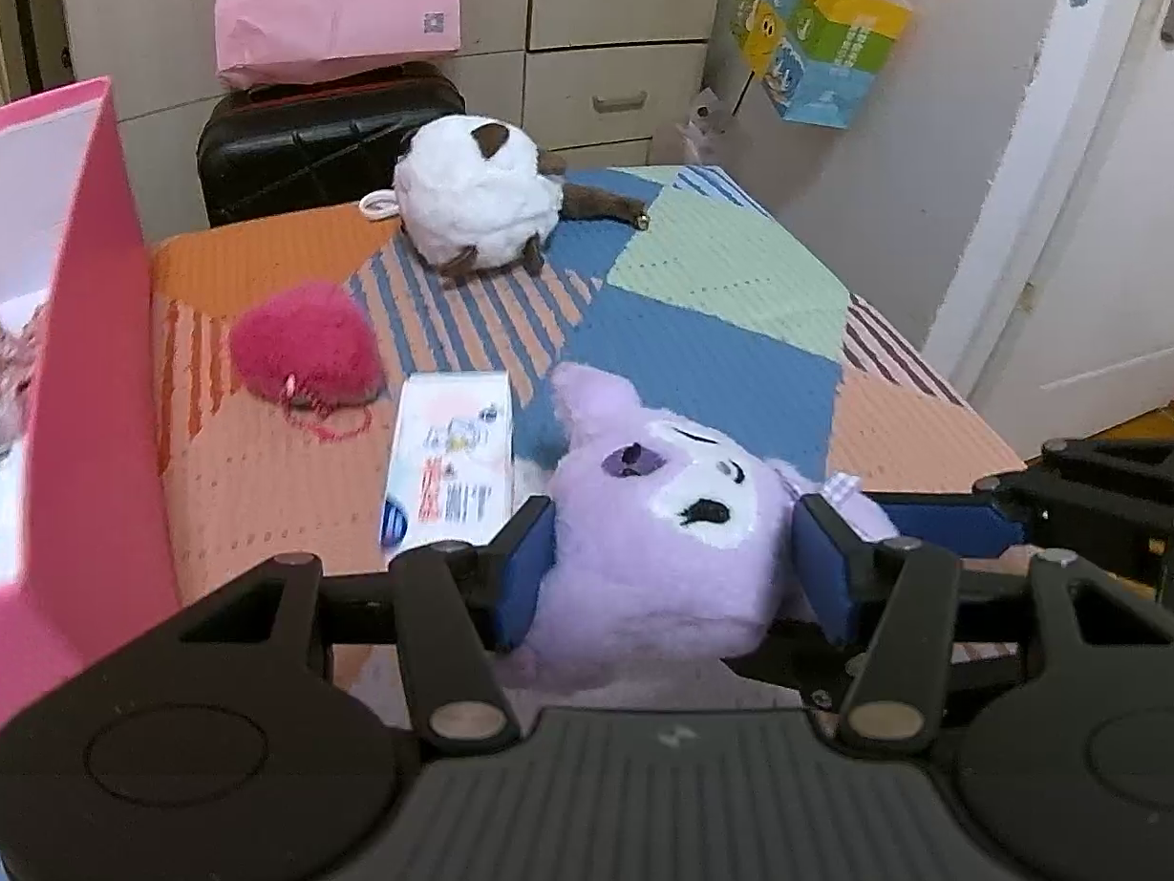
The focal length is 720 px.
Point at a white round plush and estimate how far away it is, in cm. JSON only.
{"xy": [479, 199], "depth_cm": 31.2}
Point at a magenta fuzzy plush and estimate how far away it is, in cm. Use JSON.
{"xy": [307, 352], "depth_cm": 24.6}
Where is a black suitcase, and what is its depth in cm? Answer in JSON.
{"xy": [321, 141], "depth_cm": 75.1}
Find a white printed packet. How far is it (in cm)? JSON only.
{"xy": [455, 466], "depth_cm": 23.2}
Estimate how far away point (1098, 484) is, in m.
0.170
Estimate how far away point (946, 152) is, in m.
0.788
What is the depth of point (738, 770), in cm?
5.2
